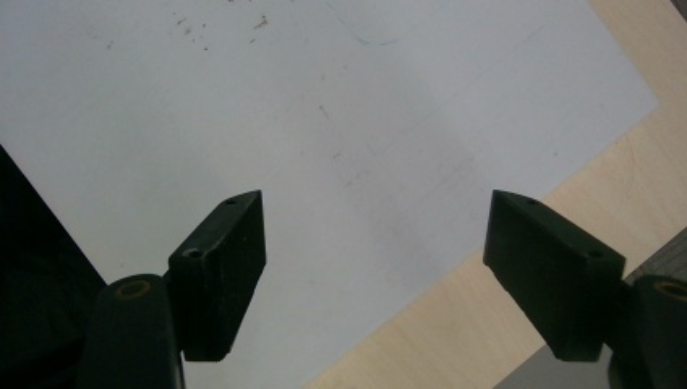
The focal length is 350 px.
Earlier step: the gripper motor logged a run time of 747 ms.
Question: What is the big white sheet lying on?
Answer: The white sheet is lying on a light wooden surface.

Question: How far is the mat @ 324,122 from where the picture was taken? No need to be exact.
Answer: 311 mm

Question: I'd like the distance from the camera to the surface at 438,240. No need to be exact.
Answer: 313 mm

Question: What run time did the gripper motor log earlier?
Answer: The gripper motor logged a run time of 747 ms.

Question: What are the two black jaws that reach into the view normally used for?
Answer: They are normally used for gripping and holding objects.

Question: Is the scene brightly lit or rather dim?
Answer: The scene is rather dim, with soft, muted light.

